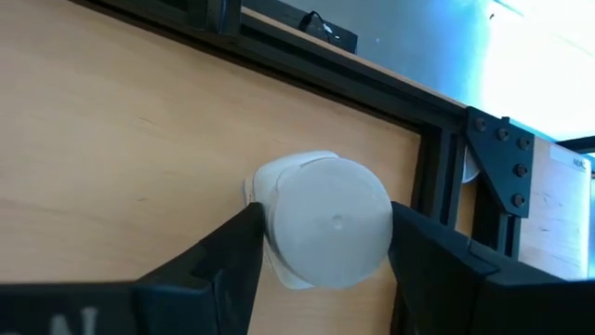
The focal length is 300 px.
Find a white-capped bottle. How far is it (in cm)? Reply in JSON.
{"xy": [325, 234], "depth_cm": 9.9}
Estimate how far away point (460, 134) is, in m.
0.195
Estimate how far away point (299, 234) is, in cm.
9.8
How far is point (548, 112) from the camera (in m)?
1.511
